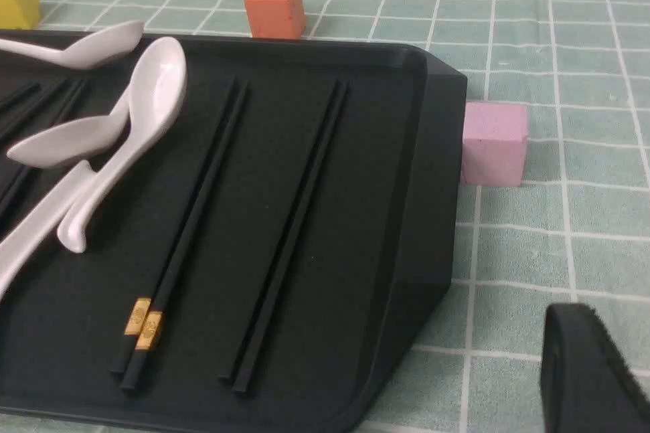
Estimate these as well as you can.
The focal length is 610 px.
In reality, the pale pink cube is 3.6 cm wide.
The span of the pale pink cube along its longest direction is 5.1 cm.
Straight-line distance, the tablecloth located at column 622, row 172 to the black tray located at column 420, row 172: 13.3 cm.
